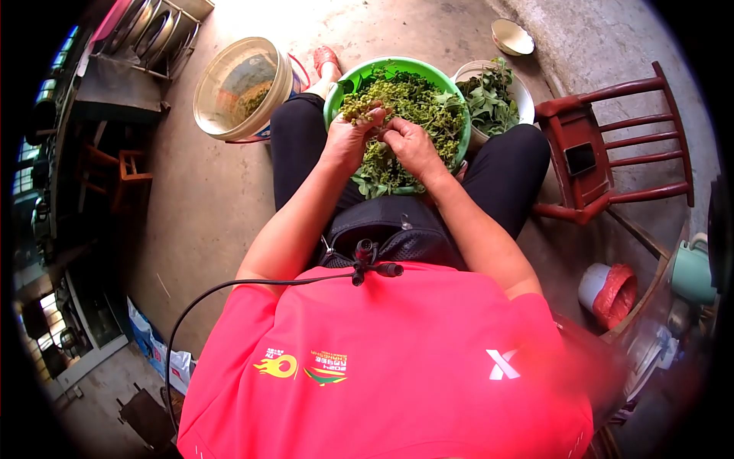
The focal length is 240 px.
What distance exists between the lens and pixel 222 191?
0.864 metres

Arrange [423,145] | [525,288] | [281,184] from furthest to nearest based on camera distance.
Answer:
[281,184] > [423,145] > [525,288]

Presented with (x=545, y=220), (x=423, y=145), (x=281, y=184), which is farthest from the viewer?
(x=545, y=220)

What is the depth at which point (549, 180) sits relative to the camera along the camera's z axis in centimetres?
72.5

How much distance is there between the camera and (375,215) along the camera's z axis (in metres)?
0.318

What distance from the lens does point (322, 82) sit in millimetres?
609

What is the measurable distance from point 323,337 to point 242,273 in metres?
0.186

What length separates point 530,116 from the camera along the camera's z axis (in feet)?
1.598

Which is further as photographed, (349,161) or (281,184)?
(281,184)

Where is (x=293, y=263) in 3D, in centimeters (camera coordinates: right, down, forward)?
(-10.5, 4.1, 31.1)

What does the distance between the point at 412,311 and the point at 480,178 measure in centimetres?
30.6

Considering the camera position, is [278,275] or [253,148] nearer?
[278,275]

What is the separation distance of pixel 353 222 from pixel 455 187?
157mm

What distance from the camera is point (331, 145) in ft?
1.105

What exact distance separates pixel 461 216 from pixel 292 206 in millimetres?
242

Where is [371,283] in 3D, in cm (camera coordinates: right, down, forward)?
(0.2, 5.1, 23.7)

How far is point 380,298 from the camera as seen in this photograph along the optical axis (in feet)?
0.723

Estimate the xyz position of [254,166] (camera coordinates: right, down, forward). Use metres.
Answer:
(-0.461, -0.269, 0.836)

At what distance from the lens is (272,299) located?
25.6cm

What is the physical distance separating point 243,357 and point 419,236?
9.32 inches

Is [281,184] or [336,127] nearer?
[336,127]

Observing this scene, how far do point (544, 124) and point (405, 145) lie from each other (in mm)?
530

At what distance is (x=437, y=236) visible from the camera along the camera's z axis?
0.952 feet
